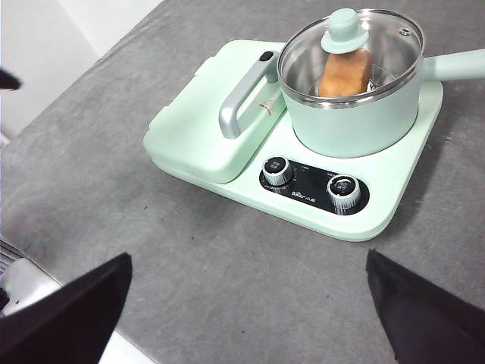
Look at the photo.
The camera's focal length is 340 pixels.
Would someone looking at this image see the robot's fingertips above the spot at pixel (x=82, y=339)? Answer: Yes
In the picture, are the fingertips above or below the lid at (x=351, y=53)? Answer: Below
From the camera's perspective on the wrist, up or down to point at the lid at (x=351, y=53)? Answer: Up
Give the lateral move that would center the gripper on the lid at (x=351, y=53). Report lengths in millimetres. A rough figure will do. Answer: Right by 109 millimeters
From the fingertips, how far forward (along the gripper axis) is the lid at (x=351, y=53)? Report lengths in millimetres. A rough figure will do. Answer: 286 millimeters
